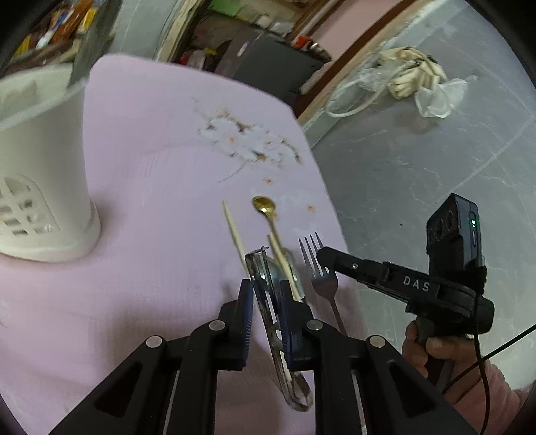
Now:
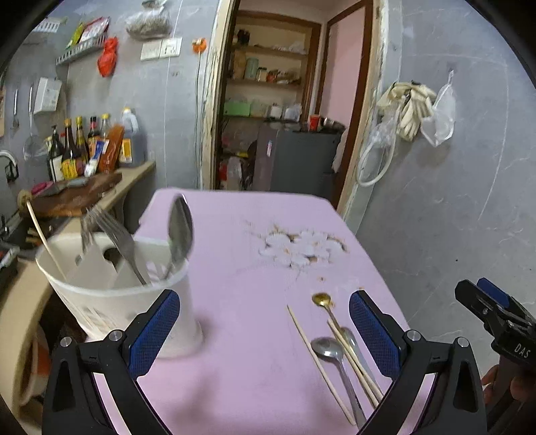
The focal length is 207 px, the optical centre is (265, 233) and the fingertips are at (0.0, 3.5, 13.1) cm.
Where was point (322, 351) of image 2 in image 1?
[256, 272]
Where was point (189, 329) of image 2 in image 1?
[77, 215]
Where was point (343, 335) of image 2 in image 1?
[284, 258]
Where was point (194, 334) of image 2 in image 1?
[85, 224]
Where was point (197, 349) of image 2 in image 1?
[88, 250]
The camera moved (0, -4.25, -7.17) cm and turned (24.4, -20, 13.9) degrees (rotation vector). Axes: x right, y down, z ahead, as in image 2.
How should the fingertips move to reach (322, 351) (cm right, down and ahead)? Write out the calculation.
Same point in image 1: (256, 272)
Lens distortion: too large to triangulate
Estimated depth ≈ 21.6 cm
Right of the camera ≈ 7.0 cm
Down from the camera ≈ 14.5 cm
Offset = (right, down, depth) − fingertips = (7.0, 14.5, 21.6) − (0.0, 3.5, 13.1) = (7.0, 11.0, 8.5) cm
Between the fingers? no
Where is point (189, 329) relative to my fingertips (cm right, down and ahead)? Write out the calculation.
Same point in image 1: (77, 215)
Lens distortion: too large to triangulate
Estimated depth ≈ 18.9 cm
Right of the camera ≈ -7.9 cm
Down from the camera ≈ 10.1 cm
Offset = (right, down, depth) − fingertips = (-7.9, 10.1, 18.9) − (0.0, 3.5, 13.1) = (-7.9, 6.6, 5.8) cm
Between the fingers? no
